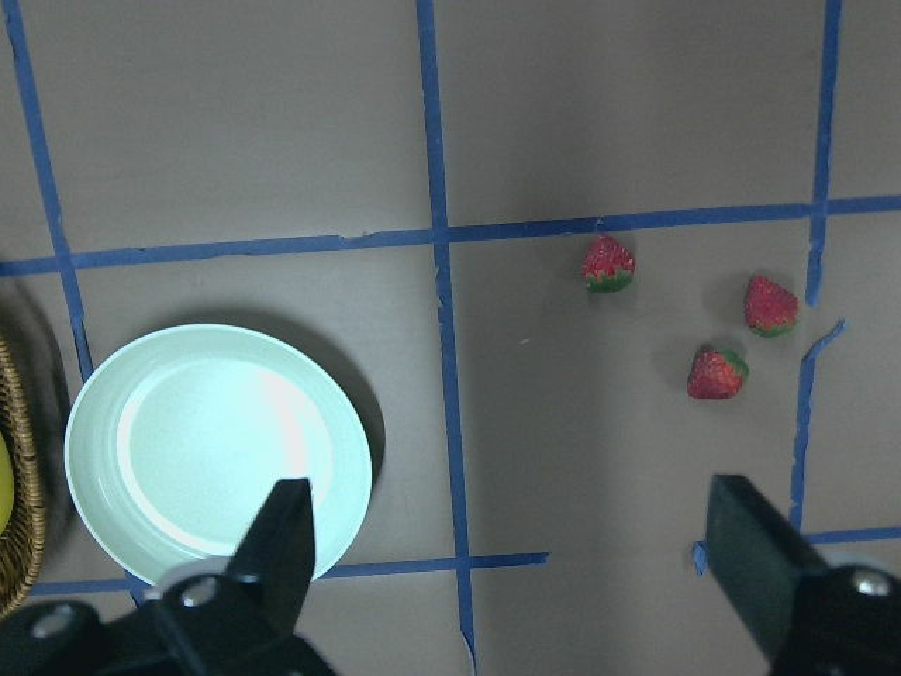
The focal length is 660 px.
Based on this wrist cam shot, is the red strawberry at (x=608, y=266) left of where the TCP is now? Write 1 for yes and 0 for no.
0
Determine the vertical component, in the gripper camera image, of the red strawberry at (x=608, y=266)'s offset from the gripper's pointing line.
Go 3.1 cm up.
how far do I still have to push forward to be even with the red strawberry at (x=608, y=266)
Still 24.3 cm.
